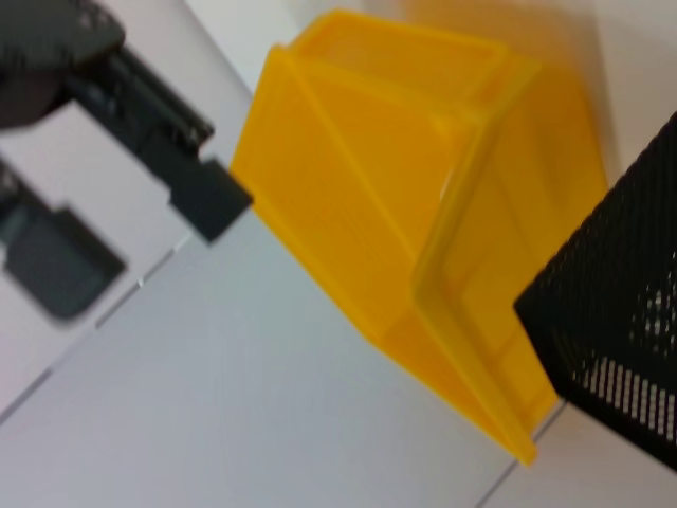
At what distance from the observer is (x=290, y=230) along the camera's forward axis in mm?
359

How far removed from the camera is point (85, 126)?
0.566 metres

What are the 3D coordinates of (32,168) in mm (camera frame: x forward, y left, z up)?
(553, 254, 75)

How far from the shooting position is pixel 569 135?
26.9 centimetres

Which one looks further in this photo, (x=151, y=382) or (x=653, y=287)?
(x=151, y=382)

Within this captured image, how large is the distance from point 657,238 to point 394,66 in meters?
0.128

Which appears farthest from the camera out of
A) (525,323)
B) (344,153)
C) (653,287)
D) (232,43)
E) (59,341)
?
(59,341)

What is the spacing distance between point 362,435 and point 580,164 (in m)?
0.263

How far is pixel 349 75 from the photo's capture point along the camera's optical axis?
0.278 meters

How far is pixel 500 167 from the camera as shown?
24.2 cm

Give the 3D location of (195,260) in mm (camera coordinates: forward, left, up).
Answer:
(648, 137, -5)

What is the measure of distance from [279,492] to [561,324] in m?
0.340

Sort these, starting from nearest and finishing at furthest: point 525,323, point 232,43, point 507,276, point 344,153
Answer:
point 525,323
point 507,276
point 344,153
point 232,43

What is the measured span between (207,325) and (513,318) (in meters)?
0.359

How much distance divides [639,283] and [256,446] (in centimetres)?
37.6

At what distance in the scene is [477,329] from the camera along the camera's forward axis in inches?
10.84

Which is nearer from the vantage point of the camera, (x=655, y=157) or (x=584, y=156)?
(x=655, y=157)

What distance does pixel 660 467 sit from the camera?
37.7cm

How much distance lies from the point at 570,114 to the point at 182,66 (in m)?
0.428

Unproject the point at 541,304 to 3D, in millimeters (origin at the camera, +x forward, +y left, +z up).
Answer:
(187, -60, -14)

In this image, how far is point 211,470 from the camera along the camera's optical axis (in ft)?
1.650

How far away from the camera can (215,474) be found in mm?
499

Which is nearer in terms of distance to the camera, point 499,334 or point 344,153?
point 499,334
